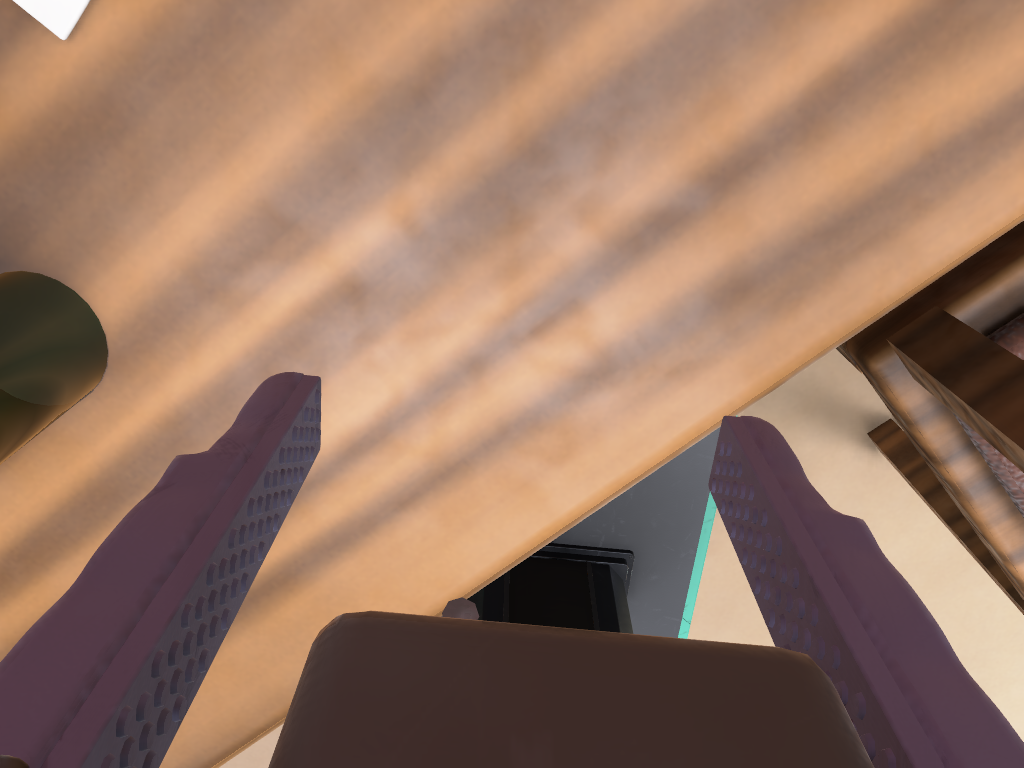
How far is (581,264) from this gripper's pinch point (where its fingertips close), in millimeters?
172

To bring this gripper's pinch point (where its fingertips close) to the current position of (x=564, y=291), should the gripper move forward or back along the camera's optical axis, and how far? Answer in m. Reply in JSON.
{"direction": "forward", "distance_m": 0.164}

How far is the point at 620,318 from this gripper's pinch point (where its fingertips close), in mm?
178

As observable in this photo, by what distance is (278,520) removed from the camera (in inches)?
5.40

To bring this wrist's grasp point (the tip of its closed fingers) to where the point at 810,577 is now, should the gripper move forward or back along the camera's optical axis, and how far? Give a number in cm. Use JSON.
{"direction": "back", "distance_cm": 5.3}

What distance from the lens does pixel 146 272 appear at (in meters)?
0.332

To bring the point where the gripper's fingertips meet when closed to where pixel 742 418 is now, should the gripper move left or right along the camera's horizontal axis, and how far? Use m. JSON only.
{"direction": "right", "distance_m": 0.045}

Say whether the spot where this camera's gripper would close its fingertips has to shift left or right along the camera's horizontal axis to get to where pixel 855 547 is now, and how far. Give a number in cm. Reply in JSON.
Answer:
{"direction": "right", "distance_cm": 5.0}

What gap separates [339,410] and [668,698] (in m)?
0.321

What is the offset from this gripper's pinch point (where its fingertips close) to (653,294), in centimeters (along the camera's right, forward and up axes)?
(5.6, 16.4, 4.6)

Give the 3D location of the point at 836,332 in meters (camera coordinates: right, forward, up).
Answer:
(0.135, 0.339, 0.021)

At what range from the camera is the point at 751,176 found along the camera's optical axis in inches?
12.37

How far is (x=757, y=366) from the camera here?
0.344 metres

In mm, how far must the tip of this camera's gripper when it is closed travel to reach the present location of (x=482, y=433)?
190

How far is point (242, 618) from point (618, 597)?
0.624 m

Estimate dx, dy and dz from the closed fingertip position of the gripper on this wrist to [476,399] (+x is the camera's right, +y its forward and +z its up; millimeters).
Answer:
(-17, 183, 3)

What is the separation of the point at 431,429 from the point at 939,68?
0.792 ft

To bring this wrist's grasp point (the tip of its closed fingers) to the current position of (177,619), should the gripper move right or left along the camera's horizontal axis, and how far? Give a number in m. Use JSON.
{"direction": "left", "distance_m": 0.041}

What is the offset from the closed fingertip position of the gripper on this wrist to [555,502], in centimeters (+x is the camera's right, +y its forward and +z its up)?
(1.8, 20.2, -4.4)

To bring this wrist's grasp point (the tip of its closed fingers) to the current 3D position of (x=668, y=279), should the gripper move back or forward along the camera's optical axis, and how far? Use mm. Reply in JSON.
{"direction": "forward", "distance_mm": 162}
